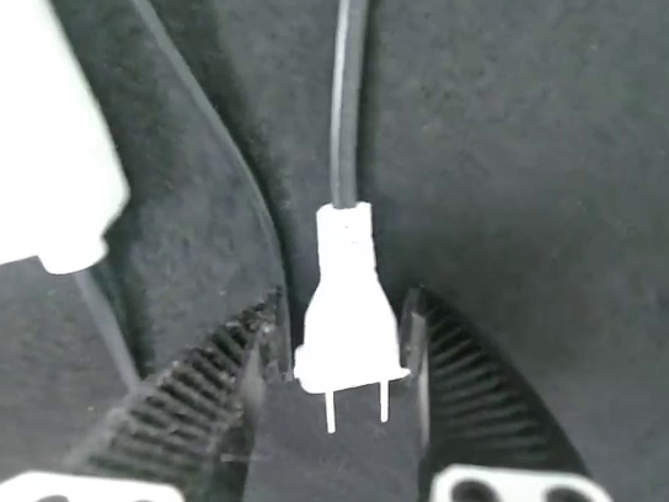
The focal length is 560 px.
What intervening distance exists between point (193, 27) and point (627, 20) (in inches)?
2.95

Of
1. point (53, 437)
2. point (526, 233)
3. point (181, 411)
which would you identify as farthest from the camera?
point (53, 437)

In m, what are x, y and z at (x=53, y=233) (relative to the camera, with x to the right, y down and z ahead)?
(-0.052, -0.003, 0.102)

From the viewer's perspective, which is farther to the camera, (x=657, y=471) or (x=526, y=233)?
(x=657, y=471)

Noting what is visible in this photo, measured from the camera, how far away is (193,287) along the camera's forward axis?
12.3cm

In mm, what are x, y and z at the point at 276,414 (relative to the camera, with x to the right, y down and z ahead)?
(-15, 41, 140)

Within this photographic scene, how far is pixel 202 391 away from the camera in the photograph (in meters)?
0.099

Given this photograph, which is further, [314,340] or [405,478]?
[405,478]

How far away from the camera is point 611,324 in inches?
4.98

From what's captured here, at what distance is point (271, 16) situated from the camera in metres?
0.096

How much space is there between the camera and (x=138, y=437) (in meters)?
0.088

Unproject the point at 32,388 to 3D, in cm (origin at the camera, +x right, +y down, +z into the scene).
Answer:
(-7.4, 3.4, 13.8)

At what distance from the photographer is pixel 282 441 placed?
0.145m

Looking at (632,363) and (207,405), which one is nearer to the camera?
(207,405)

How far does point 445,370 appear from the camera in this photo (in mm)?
102

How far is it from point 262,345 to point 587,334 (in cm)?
7.3

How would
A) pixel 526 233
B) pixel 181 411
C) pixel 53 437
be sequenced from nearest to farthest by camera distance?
pixel 181 411 < pixel 526 233 < pixel 53 437

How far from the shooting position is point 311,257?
119 millimetres

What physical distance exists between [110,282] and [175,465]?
0.173 feet

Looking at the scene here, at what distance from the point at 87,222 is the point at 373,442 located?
8.8 cm

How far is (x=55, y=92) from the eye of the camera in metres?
0.095

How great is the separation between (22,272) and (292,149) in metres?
0.066

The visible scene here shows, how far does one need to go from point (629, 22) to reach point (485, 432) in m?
0.073
